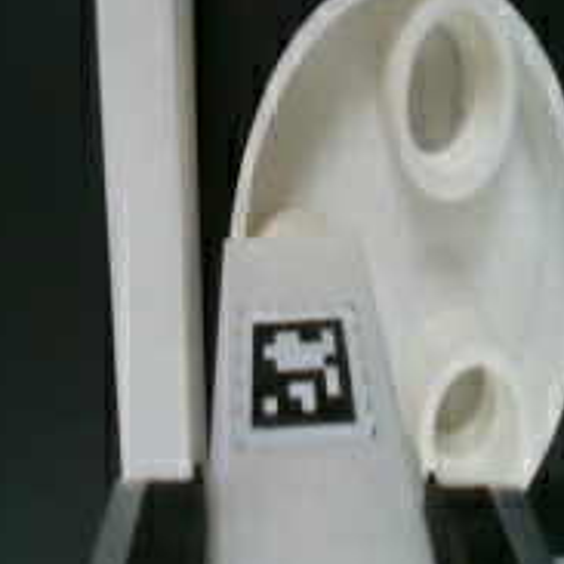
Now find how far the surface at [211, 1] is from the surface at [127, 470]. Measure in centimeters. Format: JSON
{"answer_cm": 8.6}
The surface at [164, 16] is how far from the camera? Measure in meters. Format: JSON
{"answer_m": 0.127}
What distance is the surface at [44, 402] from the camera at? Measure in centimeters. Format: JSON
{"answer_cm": 17.5}
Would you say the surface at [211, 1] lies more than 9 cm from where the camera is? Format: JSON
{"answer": true}
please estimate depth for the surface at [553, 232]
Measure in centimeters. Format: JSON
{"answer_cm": 15.9}
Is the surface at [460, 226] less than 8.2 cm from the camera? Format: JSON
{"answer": false}
